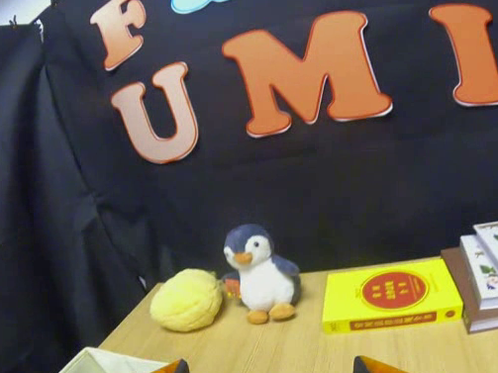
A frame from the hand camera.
- Rotate the picture 90 degrees clockwise. Does the plush penguin end up above or below the yellow round plush?
1) below
2) above
- 1) below
- Suppose the yellow book slid a tiny bit right within the picture. Would its on-screen distance from the yellow round plush grow?
1) yes
2) no
- 1) yes
- Suppose the robot spins its wrist half a turn around the camera's viewing axis. Would the plush penguin then appear left or right of the yellow book?
1) right
2) left
- 1) right
